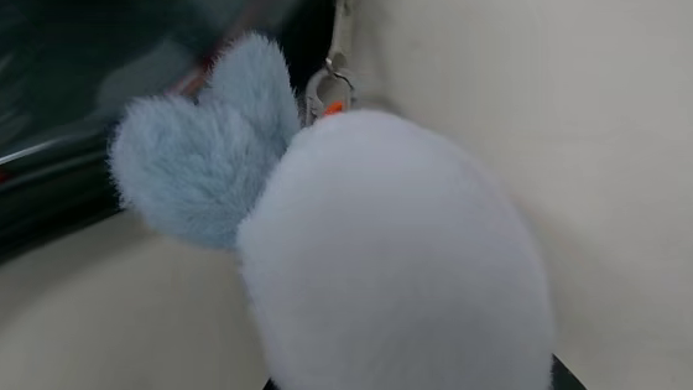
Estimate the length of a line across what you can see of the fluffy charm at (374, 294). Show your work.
Physical size ≈ 3.8 cm
Endpoints: (268, 363), (511, 206)
Size in the image = √((511 - 268)² + (363 - 206)²) = 289 px
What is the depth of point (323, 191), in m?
0.063
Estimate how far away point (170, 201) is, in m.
0.072
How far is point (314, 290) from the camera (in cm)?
5.9
